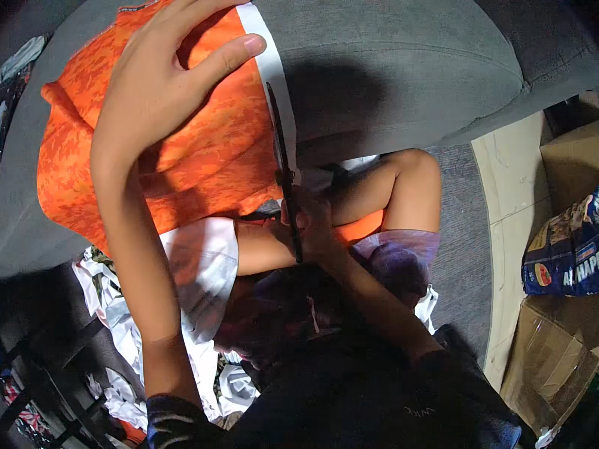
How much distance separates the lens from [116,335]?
1.331ft

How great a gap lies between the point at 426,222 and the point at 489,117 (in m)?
0.23

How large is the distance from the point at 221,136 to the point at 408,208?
35.9cm

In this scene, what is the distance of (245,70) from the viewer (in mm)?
123

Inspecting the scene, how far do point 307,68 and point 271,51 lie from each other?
2.8 centimetres

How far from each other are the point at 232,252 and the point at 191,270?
0.262ft

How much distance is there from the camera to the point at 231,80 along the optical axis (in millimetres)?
125

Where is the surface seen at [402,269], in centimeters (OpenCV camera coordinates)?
(19.9, 8.6, 40.5)

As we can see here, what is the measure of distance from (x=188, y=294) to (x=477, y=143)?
2.811 feet

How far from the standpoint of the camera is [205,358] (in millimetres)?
474

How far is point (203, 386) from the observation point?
463mm

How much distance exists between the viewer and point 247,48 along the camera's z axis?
10.8cm

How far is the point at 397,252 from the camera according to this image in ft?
1.32

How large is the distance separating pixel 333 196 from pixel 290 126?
0.30 m

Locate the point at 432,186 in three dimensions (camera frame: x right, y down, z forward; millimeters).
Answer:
(258, -75, 390)

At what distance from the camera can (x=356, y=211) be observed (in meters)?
0.46

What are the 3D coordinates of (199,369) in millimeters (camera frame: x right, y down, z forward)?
(-256, 376, 468)

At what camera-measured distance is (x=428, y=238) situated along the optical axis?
1.292 feet
